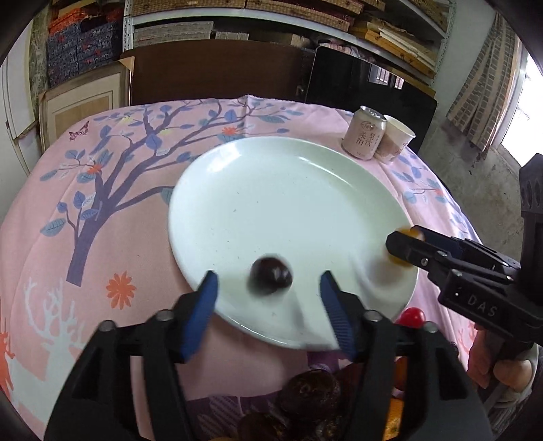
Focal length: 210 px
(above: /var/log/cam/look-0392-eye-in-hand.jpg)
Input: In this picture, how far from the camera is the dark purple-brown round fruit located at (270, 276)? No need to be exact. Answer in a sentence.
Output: Along the camera's viewing axis, the dark purple-brown round fruit located at (270, 276) is 14 centimeters out.
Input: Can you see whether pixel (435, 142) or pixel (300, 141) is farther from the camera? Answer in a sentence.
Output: Of pixel (435, 142) and pixel (300, 141), the one sitting further away is pixel (435, 142).
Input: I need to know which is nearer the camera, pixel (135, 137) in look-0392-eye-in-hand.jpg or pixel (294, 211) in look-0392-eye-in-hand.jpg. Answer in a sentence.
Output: Between pixel (135, 137) in look-0392-eye-in-hand.jpg and pixel (294, 211) in look-0392-eye-in-hand.jpg, the one that comes first in depth is pixel (294, 211) in look-0392-eye-in-hand.jpg.
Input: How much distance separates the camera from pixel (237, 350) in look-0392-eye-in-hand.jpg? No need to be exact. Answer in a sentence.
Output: The distance from the camera to pixel (237, 350) in look-0392-eye-in-hand.jpg is 13 centimeters.
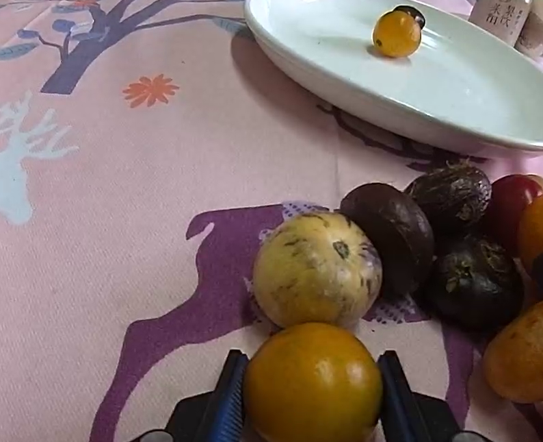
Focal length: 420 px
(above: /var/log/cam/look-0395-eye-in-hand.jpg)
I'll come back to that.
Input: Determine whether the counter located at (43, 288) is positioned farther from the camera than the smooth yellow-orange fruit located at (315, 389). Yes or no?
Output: yes
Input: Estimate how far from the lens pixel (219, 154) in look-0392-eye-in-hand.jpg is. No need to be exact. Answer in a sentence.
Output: Relative to the camera, pixel (219, 154) in look-0392-eye-in-hand.jpg sits at a depth of 23 centimeters.
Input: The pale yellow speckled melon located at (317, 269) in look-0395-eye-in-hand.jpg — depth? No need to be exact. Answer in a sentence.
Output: The pale yellow speckled melon located at (317, 269) in look-0395-eye-in-hand.jpg sits 12 centimeters from the camera.
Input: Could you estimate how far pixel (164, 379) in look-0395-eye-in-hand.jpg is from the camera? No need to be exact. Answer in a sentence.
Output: From the lens, pixel (164, 379) in look-0395-eye-in-hand.jpg is about 12 centimeters away.
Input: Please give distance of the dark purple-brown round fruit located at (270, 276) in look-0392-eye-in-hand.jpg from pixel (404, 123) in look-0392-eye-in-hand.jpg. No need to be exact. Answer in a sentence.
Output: The Euclidean distance from the dark purple-brown round fruit located at (270, 276) in look-0392-eye-in-hand.jpg to pixel (404, 123) in look-0392-eye-in-hand.jpg measures 142 centimeters.
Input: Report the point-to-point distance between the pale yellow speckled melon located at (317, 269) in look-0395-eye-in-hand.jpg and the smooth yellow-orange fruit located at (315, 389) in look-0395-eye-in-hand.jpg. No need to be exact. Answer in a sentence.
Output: The distance of the pale yellow speckled melon located at (317, 269) in look-0395-eye-in-hand.jpg from the smooth yellow-orange fruit located at (315, 389) in look-0395-eye-in-hand.jpg is about 3 centimeters.
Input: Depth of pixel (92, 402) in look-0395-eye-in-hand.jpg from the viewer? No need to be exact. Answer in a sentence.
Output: Pixel (92, 402) in look-0395-eye-in-hand.jpg sits 11 centimeters from the camera.
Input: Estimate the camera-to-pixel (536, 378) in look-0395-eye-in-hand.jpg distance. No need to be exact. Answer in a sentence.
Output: Seen from the camera, pixel (536, 378) in look-0395-eye-in-hand.jpg lies at a depth of 11 centimeters.
